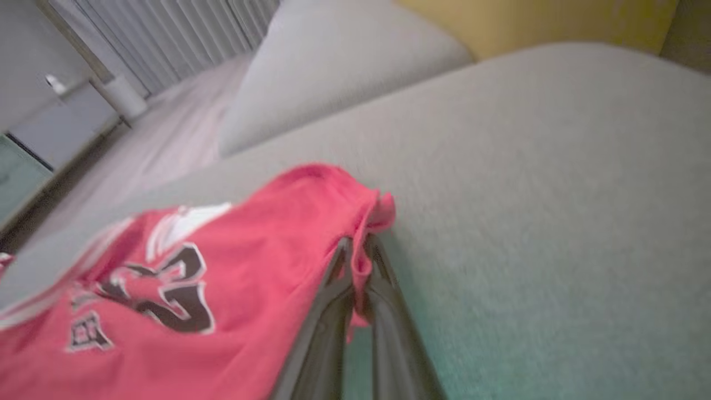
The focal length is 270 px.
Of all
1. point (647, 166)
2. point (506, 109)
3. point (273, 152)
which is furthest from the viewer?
point (273, 152)

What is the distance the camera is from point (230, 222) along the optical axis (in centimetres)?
21.8

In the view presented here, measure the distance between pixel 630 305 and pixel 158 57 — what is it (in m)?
4.32

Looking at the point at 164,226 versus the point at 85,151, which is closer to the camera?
the point at 164,226

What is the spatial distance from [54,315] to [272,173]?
219 millimetres

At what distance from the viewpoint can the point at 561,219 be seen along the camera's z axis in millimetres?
165

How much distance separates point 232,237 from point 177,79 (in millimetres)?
4128

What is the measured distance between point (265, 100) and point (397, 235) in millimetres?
502

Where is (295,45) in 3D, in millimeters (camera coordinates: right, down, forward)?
(-169, -495, 759)

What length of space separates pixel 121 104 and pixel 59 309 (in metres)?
3.32

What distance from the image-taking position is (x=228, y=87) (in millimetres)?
2277

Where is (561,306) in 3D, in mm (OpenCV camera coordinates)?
(106, 43, 137)

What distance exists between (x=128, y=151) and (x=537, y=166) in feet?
8.60

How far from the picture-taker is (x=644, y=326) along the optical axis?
0.12m

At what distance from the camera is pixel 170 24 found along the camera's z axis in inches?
114.21

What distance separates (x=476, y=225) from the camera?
17.9cm

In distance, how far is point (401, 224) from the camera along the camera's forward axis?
197mm

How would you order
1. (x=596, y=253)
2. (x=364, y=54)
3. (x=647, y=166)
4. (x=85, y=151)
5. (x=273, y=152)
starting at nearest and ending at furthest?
(x=596, y=253) → (x=647, y=166) → (x=273, y=152) → (x=364, y=54) → (x=85, y=151)

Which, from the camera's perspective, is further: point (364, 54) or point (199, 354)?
point (364, 54)

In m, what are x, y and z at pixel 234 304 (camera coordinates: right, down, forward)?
(-0.076, 0.052, 0.170)

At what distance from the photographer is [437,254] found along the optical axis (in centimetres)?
17.4

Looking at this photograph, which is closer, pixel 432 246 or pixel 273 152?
pixel 432 246

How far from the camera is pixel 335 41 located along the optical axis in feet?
2.11
